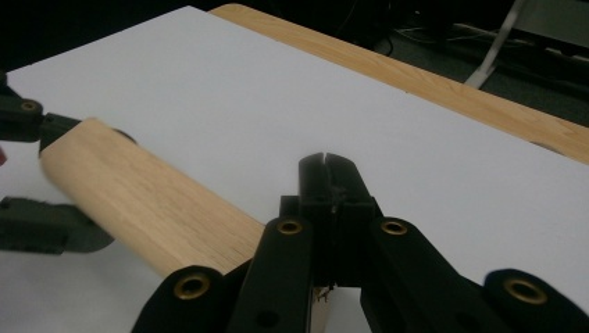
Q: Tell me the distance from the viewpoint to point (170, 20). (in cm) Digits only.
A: 48
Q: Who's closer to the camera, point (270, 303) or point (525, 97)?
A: point (270, 303)
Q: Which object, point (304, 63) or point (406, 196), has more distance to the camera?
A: point (304, 63)
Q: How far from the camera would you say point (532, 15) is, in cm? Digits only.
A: 129
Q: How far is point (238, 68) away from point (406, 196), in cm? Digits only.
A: 26
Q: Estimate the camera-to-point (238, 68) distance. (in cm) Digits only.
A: 39
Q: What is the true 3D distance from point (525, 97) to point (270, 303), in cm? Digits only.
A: 183
